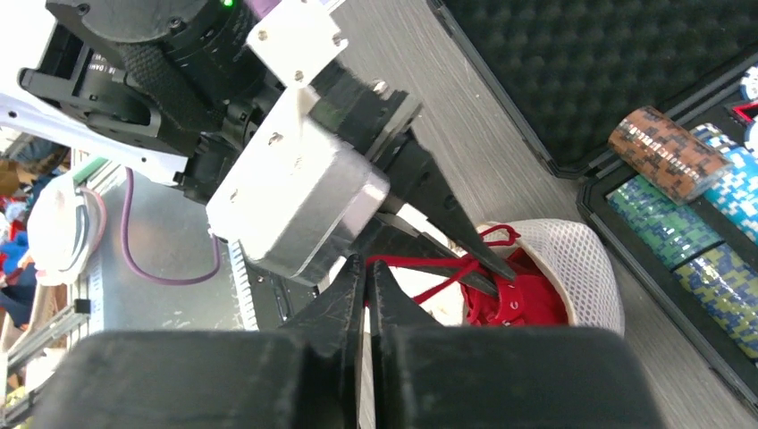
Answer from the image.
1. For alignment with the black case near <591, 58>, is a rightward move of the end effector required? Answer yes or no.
yes
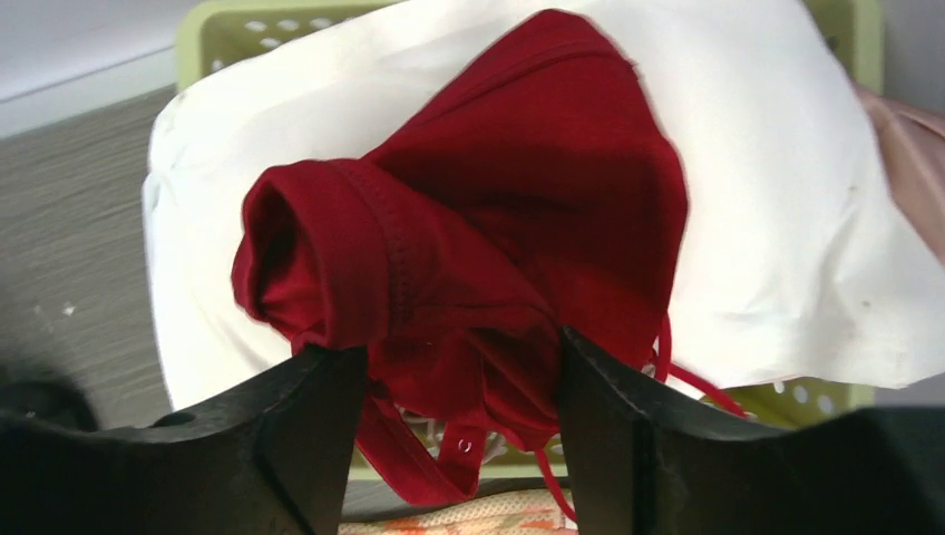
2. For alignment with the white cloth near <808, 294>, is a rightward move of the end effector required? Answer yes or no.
yes
